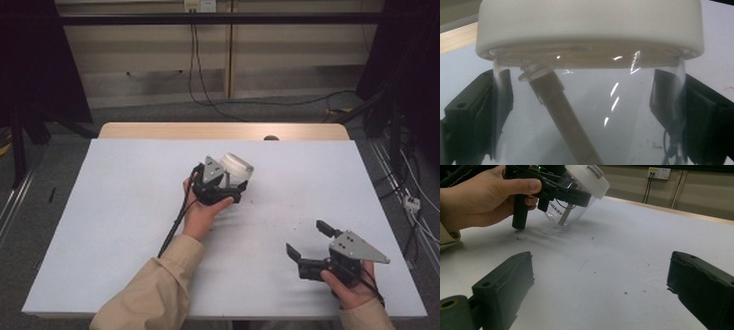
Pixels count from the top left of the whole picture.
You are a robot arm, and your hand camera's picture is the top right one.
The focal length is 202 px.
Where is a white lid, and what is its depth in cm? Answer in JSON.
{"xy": [588, 6], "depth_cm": 5.5}
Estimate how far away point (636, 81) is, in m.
0.061
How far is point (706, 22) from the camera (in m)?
0.286
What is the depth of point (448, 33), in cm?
31.3
